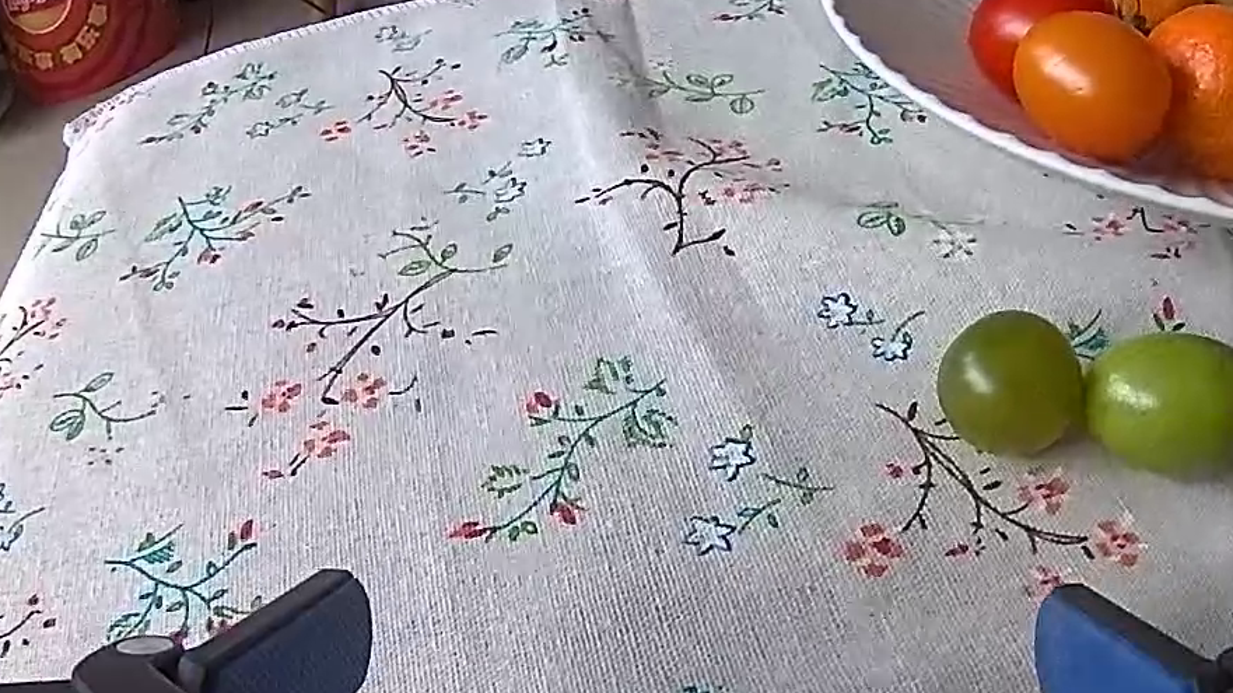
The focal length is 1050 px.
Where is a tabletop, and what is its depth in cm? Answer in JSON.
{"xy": [483, 254], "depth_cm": 25.0}
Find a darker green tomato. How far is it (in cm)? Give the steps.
Position in the image: (1011, 384)
Edges: (974, 322), (1047, 448)
Apparent span = sqrt((1047 - 974)^2 + (448 - 322)^2) = 146 px
Physical span ≈ 2.7 cm
Distance = focal length * physical span / apparent span = 1050 * 2.7 / 146 = 19.4 cm
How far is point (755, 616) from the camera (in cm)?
17.1
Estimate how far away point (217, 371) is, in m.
0.225
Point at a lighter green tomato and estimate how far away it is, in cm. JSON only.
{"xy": [1174, 396], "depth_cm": 17.4}
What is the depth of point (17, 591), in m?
0.180
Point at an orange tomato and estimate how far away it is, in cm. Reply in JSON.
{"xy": [1089, 84], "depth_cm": 19.8}
